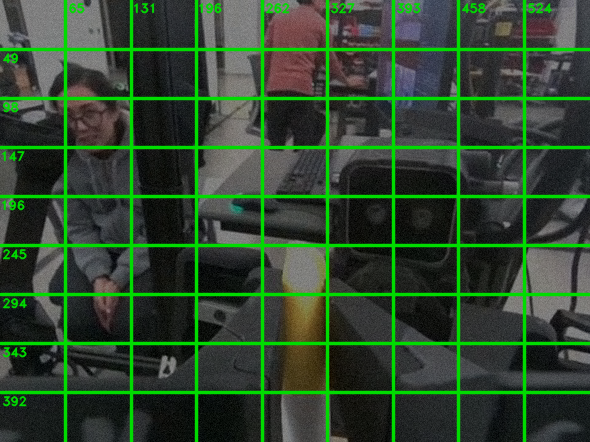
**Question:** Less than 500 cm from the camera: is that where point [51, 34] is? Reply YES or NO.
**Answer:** YES

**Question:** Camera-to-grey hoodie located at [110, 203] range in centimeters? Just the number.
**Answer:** 121.8

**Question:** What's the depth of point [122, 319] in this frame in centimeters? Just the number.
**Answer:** 114.0

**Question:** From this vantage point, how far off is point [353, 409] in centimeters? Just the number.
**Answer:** 8.0

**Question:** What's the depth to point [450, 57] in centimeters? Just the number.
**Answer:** 64.9

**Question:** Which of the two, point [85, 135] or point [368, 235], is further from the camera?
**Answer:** point [85, 135]

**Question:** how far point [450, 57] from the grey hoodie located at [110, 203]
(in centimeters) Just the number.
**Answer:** 102.7

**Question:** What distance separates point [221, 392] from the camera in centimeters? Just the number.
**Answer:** 3.5

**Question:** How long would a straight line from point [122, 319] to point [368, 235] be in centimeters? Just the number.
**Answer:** 114.4

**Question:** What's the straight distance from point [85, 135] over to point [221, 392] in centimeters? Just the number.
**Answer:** 116.3

